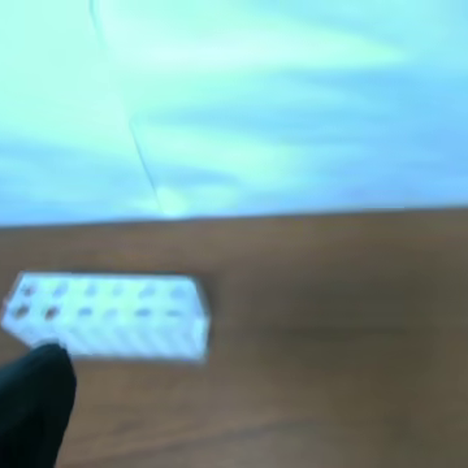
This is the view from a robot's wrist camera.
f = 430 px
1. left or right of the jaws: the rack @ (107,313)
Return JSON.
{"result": "left"}
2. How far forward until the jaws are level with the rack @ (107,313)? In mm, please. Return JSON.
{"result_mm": 212}
